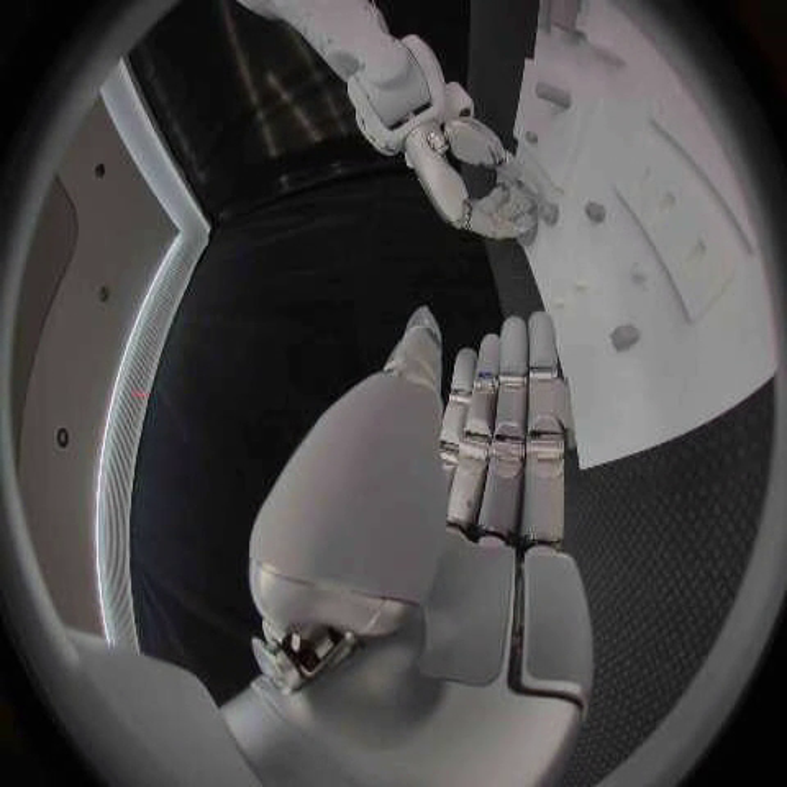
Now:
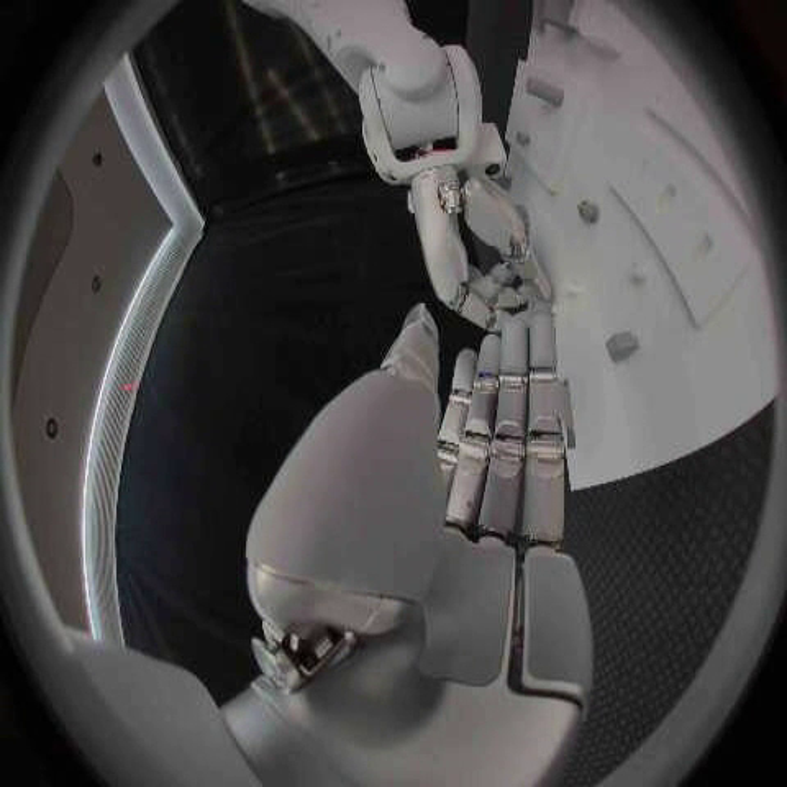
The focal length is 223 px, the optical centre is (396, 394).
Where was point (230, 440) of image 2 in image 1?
[242, 441]
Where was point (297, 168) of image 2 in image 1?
[300, 169]
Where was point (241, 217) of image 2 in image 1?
[246, 220]
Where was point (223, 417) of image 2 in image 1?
[235, 418]
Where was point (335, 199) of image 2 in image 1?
[339, 199]
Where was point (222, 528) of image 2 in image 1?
[236, 528]
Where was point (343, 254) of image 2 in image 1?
[350, 254]
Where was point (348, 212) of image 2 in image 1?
[353, 212]
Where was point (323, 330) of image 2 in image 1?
[333, 329]
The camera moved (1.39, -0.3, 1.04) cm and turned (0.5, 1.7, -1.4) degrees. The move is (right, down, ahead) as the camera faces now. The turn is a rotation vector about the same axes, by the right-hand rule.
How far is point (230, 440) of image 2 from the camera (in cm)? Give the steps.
Same point in image 1: (242, 441)
Lens distortion: too large to triangulate
Estimated depth ≈ 63.2 cm
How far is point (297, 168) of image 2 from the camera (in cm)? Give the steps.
Same point in image 1: (300, 169)
Lens distortion: too large to triangulate
Estimated depth ≈ 100.9 cm
